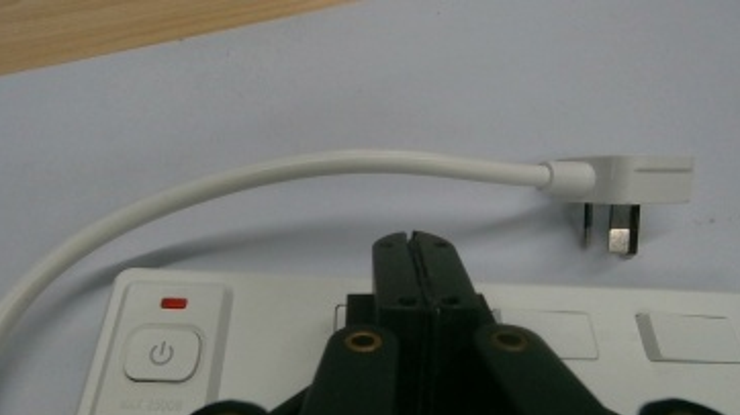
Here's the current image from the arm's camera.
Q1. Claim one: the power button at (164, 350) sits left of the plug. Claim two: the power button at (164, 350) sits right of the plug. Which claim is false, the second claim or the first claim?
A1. The second claim.

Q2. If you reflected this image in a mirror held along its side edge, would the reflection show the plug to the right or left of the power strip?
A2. Left.

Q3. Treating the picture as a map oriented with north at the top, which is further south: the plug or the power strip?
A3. The power strip.

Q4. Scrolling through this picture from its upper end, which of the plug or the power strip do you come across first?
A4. The plug.

